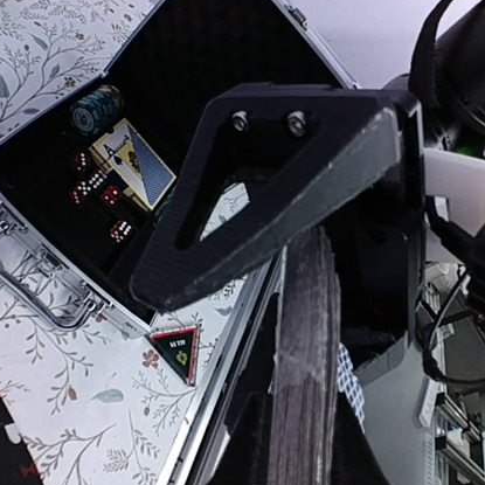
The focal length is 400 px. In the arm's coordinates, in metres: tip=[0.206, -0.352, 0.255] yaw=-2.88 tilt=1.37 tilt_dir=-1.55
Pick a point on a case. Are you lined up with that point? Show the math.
Case: pixel (224, 29)
Going straight down, the gripper lands at: (28, 443)
Gap right in the picture ≈ -0.034 m, after correcting for the viewing angle (in raw pixels, the point is right of the landing spot)
Gap up in the picture ≈ 0.336 m
Picture right, in the arm's axes = (cos(yaw), sin(yaw)) = (cos(-2.88), sin(-2.88)) = (-0.966, -0.259)
Picture up, in the arm's axes = (-sin(yaw), cos(yaw)) = (0.259, -0.966)
Move = gap right * picture right + gap up * picture up = -0.034 * (-0.966, -0.259) + 0.336 * (0.259, -0.966) = (0.120, -0.316) m
Goal = tip + move = (0.206, -0.352) + (0.120, -0.316) = (0.326, -0.668) m
Distance to move = sqrt(0.120^2 + (-0.316)^2) = 0.338 m
Lined up (within 0.02 m)? 0.338 >= 0.02, so no
